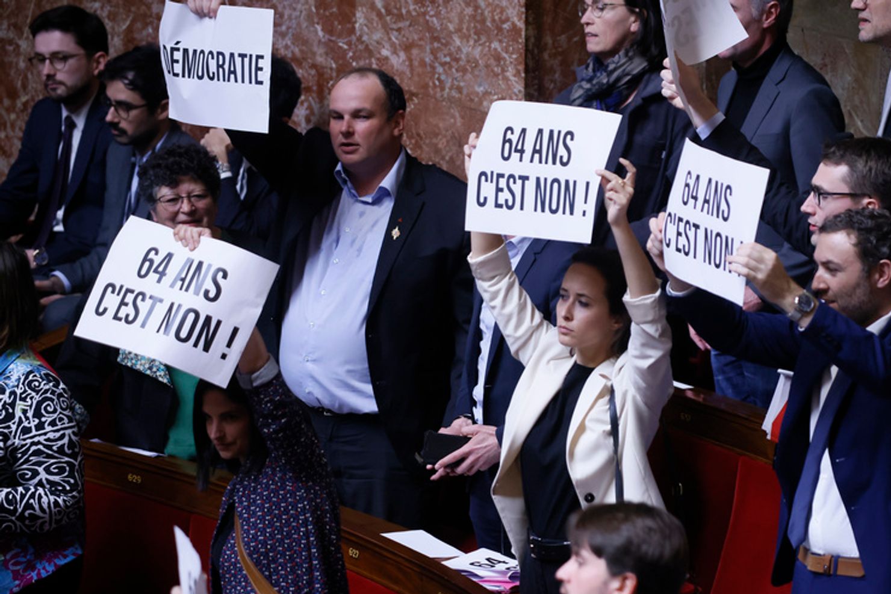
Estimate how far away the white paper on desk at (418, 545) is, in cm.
900.8
